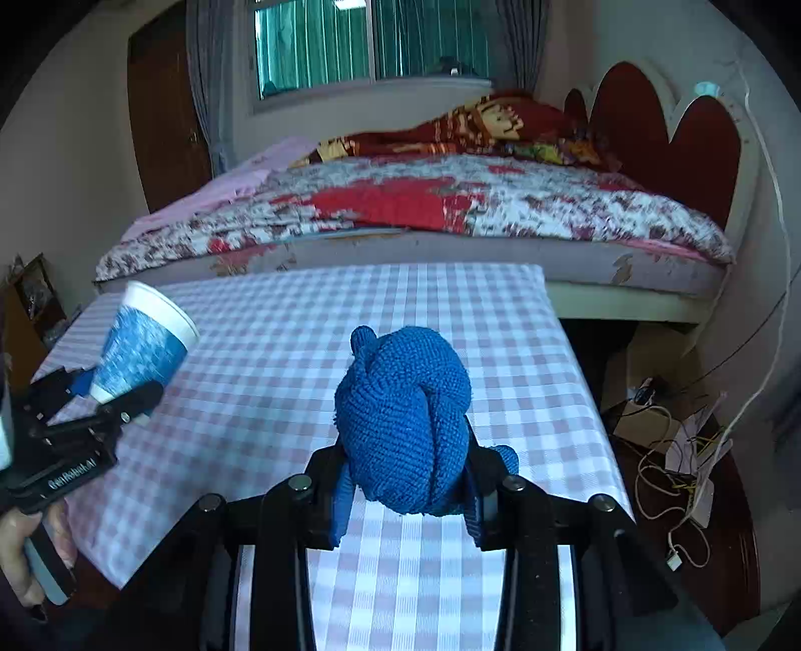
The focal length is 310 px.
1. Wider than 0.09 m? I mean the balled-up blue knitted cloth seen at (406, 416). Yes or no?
no
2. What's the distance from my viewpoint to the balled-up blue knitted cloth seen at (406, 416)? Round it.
around 0.08 m
